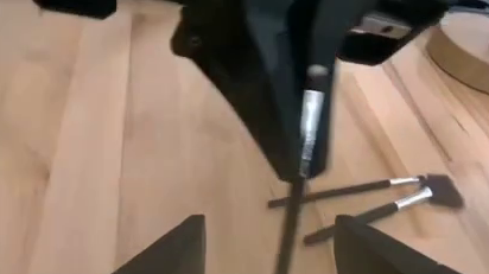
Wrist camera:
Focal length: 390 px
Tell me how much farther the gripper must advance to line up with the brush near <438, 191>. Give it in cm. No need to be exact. 19 cm.
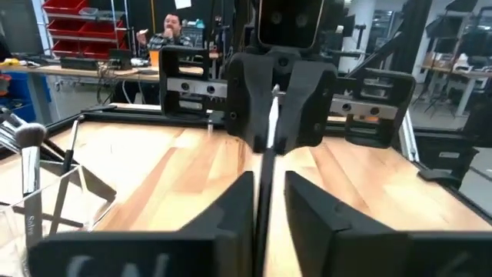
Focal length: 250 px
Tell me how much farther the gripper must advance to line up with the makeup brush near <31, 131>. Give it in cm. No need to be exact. 14 cm.
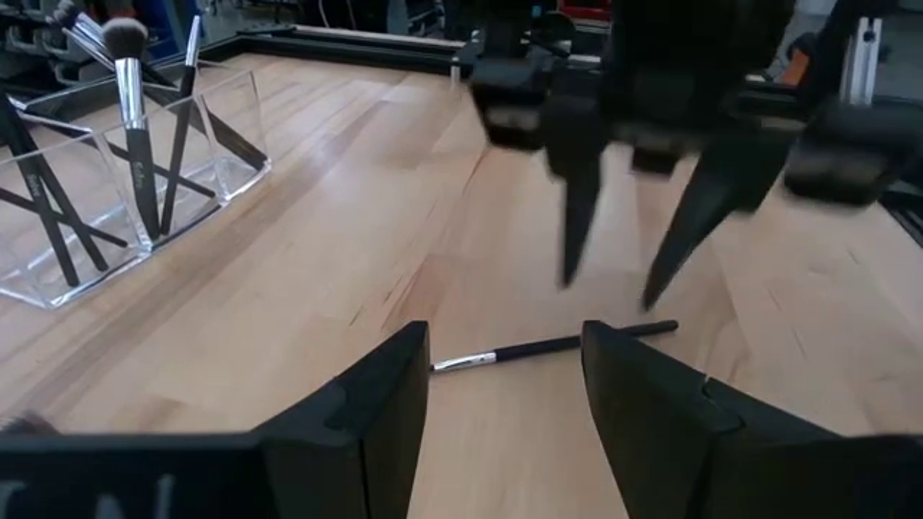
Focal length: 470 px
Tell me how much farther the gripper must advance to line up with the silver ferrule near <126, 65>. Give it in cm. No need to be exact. 21 cm.
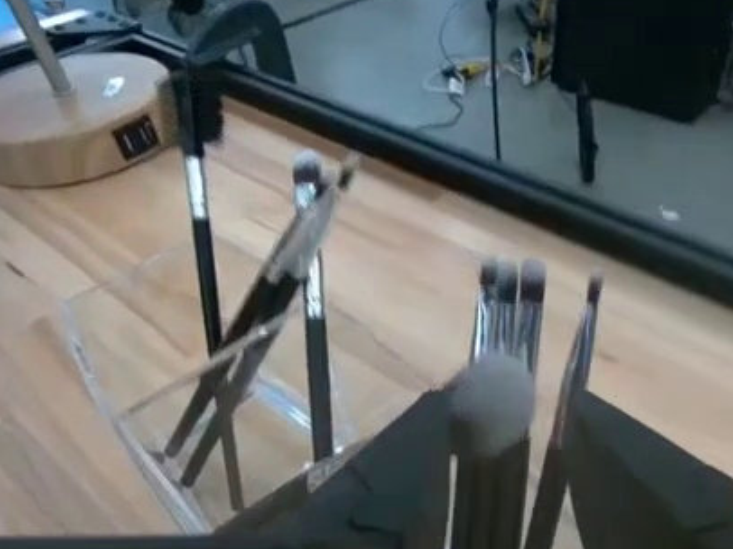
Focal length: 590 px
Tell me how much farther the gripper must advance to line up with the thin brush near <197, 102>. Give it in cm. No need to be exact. 11 cm.
